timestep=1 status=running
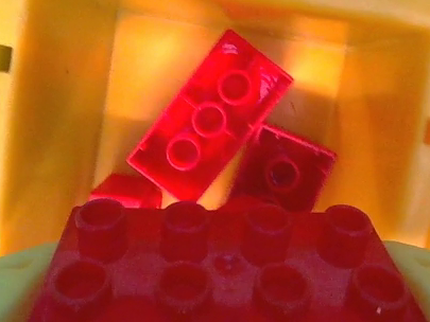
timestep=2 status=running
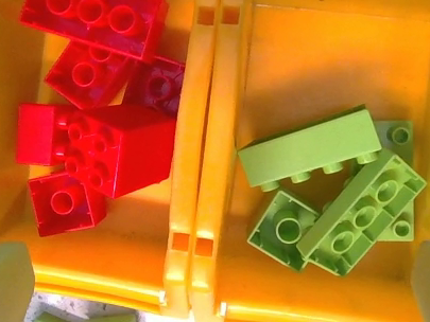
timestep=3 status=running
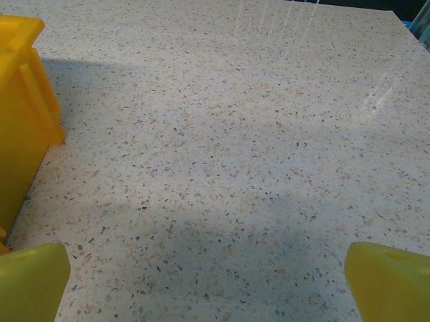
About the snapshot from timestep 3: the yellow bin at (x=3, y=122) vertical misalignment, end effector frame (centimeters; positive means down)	-2.3
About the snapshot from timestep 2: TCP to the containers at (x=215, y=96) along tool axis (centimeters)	7.5
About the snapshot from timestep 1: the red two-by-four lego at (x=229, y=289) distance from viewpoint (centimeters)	6.7
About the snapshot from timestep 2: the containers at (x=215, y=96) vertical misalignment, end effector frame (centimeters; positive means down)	-0.7
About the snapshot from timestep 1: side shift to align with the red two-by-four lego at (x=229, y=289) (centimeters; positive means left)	-0.1
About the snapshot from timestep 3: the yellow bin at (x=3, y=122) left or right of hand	left
